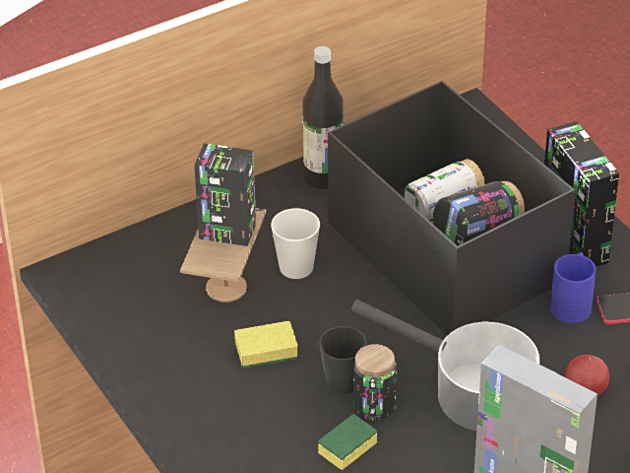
Input: Distance of the bottle at column 320, row 119 from the lens (m)?
Output: 3.72m
Input: Judge whether the cup at column 341, row 357 lies more than 5.5m away from the camera. Write 1 for yes and 0 for no.
Output: 0
Input: how far away is pixel column 459, row 312 from the jar at column 374, row 382
I need it in m.
Output: 0.26m
Input: Determine the distance from the bottle at column 320, row 119 to the sponge at column 347, row 441. I need it in m.
Output: 0.69m
Input: How far does the camera sit from the sponge at column 347, row 441 (m)?
Output: 3.31m
Input: Taking depth into account, what's the distance between pixel column 334, row 197 and the cup at column 341, row 357 (m)?
Output: 0.37m
Input: Where along the depth axis is pixel column 386, row 388, counting from the camera (m)?
Output: 3.34m
